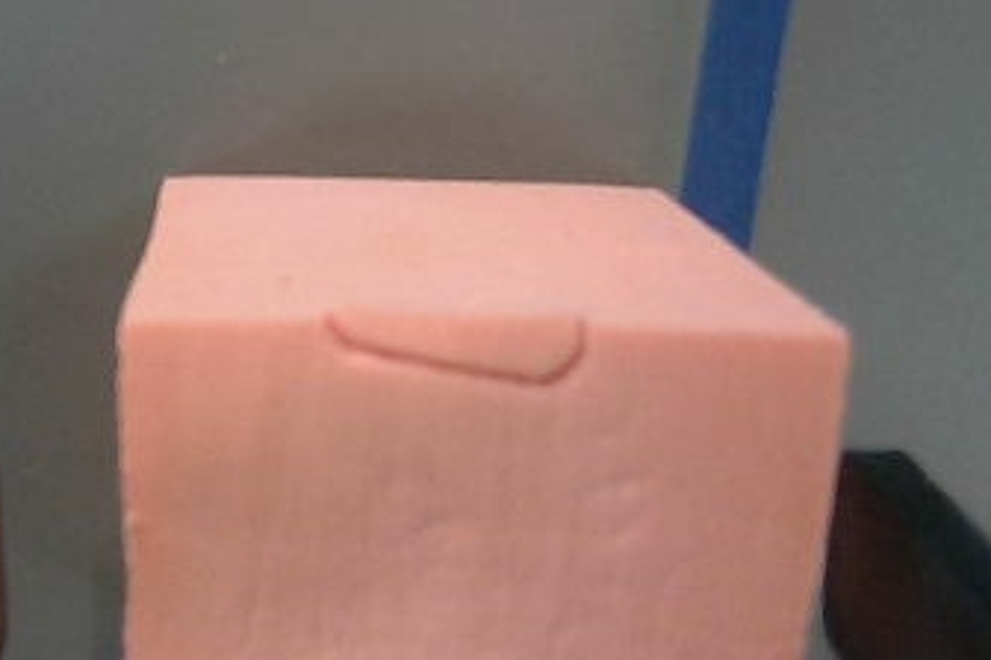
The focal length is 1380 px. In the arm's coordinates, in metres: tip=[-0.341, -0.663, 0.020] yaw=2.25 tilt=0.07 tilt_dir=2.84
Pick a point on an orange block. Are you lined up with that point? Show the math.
Orange block: at (479, 449)
Going straight down, the gripper lands at: (410, 492)
Error right in the picture ≈ 0.002 m
Error up in the picture ≈ 0.022 m
Picture right, in the arm's axes = (cos(yaw), sin(yaw)) = (cos(2.25), sin(2.25)) = (-0.628, 0.778)
Picture up, in the arm's axes = (-sin(yaw), cos(yaw)) = (-0.778, -0.628)
Move = error right × picture right + error up × picture up = 0.002 × (-0.628, 0.778) + 0.022 × (-0.778, -0.628) = (-0.018, -0.012) m
New position = tip + move = (-0.341, -0.663) + (-0.018, -0.012) = (-0.359, -0.675) m
Length of the move = √((-0.018)² + (-0.012)²) = 0.022 m
Lined up (within 0.02 m)? 0.022 ≥ 0.02, so no
